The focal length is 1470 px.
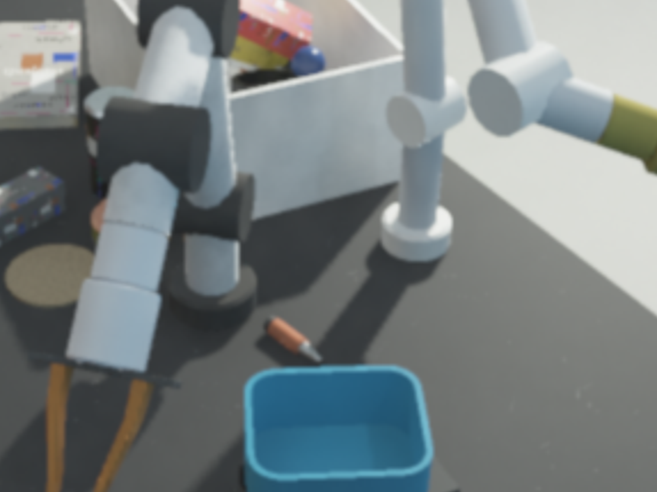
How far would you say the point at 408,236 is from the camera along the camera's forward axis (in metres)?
1.61

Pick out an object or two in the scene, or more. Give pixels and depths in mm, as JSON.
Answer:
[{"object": "book", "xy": [14, 76], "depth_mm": 1883}]

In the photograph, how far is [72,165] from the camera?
176.1cm

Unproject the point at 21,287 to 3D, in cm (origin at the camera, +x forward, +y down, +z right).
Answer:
(157.2, 4.4, -32.7)

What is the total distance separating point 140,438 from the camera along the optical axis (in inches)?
55.34

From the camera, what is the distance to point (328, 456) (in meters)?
1.19

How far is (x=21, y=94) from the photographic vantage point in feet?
6.07

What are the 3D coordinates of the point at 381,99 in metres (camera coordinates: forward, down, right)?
(1.673, -0.167, 0.060)

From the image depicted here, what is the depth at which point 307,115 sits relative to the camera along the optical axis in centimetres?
163.8

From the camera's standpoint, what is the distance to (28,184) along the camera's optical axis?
65.39 inches

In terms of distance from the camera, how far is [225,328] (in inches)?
60.18
